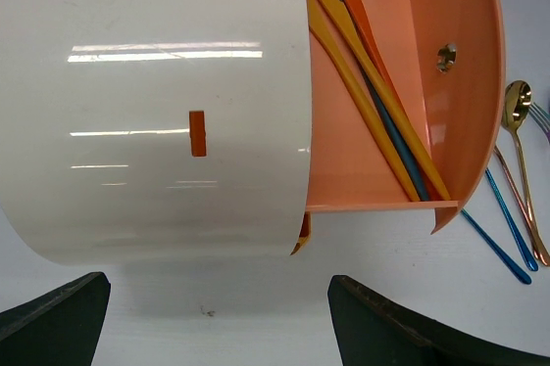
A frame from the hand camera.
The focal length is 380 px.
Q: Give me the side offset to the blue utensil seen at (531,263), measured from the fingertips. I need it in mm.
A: 347 millimeters right.
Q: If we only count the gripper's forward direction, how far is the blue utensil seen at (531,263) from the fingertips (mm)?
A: The blue utensil seen at (531,263) is 172 millimeters ahead.
